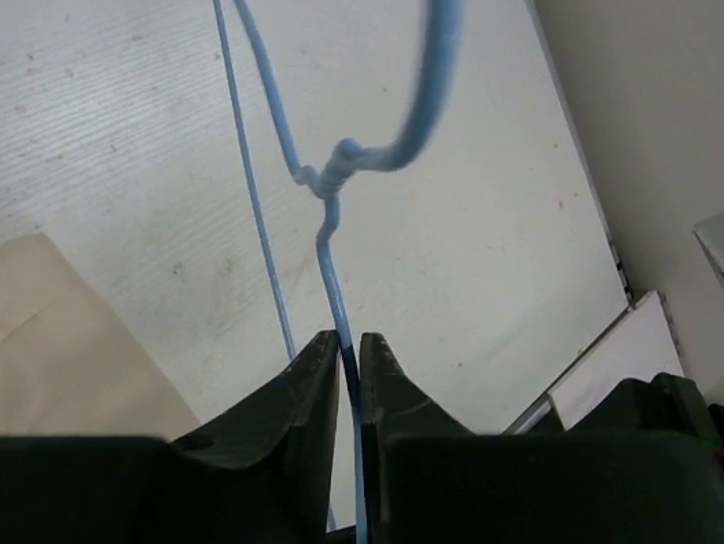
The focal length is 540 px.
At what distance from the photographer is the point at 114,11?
310mm

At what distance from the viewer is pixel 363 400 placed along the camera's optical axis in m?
0.095

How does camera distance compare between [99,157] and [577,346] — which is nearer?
[99,157]

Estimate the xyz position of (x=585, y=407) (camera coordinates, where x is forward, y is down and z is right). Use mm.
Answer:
(525, 135, 224)

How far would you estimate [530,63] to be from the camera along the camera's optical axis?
0.477m

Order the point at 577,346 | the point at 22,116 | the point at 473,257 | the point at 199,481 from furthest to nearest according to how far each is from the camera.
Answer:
the point at 577,346 > the point at 473,257 > the point at 22,116 > the point at 199,481

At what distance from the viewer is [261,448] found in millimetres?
69

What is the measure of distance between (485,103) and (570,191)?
0.129 m

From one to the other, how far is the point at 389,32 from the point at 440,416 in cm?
37.5

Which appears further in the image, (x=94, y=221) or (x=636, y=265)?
(x=636, y=265)

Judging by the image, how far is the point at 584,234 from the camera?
0.521 metres

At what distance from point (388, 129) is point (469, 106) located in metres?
0.084

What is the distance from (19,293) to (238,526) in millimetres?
286

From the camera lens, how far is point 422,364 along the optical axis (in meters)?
0.426

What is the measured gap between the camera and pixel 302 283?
1.221ft

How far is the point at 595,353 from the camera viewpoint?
0.530 m

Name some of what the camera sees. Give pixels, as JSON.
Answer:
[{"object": "hook", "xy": [430, 72]}]

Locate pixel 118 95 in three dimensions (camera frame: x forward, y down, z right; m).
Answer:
(0.312, -0.101, -0.139)
